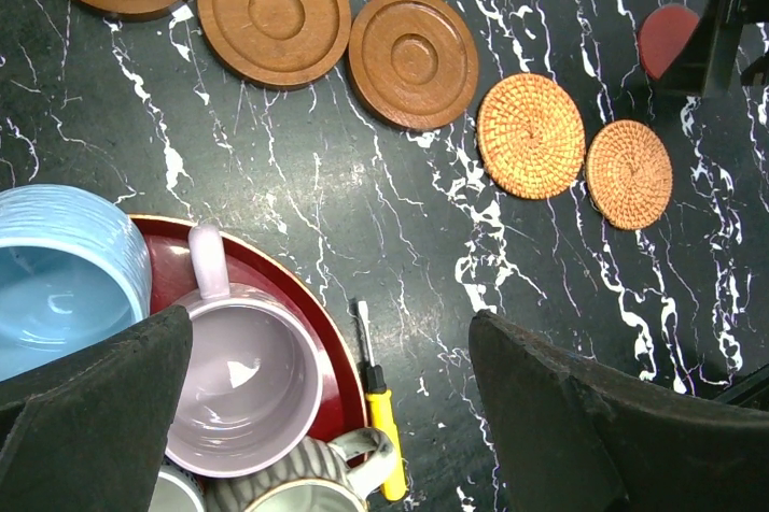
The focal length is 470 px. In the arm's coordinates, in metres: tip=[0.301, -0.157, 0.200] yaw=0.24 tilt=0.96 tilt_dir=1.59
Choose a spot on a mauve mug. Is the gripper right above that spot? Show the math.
Mauve mug: pixel (248, 407)
Going straight down, the gripper lands at: (275, 300)
Error right in the image ≈ -0.008 m
Error up in the image ≈ -0.064 m
Image right, in the arm's axes = (cos(yaw), sin(yaw)) = (cos(0.24), sin(0.24)) = (0.971, 0.238)
Image up, in the arm's axes = (-sin(yaw), cos(yaw)) = (-0.238, 0.971)
Move = error right * image right + error up * image up = -0.008 * (0.971, 0.238) + (-0.064) * (-0.238, 0.971) = (0.007, -0.064) m
Goal = tip + move = (0.301, -0.157) + (0.007, -0.064) = (0.308, -0.221) m
Length of the move = sqrt(0.007^2 + (-0.064)^2) = 0.064 m
Lined up (within 0.02 m)? 0.064 >= 0.02, so no
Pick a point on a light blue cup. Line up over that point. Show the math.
Light blue cup: pixel (31, 286)
Going straight down, the gripper lands at: (275, 300)
Error right in the image ≈ -0.131 m
Error up in the image ≈ 0.007 m
Image right, in the arm's axes = (cos(yaw), sin(yaw)) = (cos(0.24), sin(0.24)) = (0.971, 0.238)
Image up, in the arm's axes = (-sin(yaw), cos(yaw)) = (-0.238, 0.971)
Move = error right * image right + error up * image up = -0.131 * (0.971, 0.238) + 0.007 * (-0.238, 0.971) = (-0.129, -0.024) m
Goal = tip + move = (0.301, -0.157) + (-0.129, -0.024) = (0.172, -0.181) m
Length of the move = sqrt((-0.129)^2 + (-0.024)^2) = 0.131 m
Lined up before moving (within 0.02 m)? 0.131 >= 0.02, so no
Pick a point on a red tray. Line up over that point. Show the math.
Red tray: pixel (254, 270)
Going straight down, the gripper lands at: (275, 300)
Error right in the image ≈ -0.001 m
Error up in the image ≈ 0.018 m
Image right, in the arm's axes = (cos(yaw), sin(yaw)) = (cos(0.24), sin(0.24)) = (0.971, 0.238)
Image up, in the arm's axes = (-sin(yaw), cos(yaw)) = (-0.238, 0.971)
Move = error right * image right + error up * image up = -0.001 * (0.971, 0.238) + 0.018 * (-0.238, 0.971) = (-0.005, 0.017) m
Goal = tip + move = (0.301, -0.157) + (-0.005, 0.017) = (0.296, -0.140) m
Length of the move = sqrt((-0.005)^2 + 0.017^2) = 0.018 m
Lined up before moving (within 0.02 m)? 0.018 < 0.02, so yes
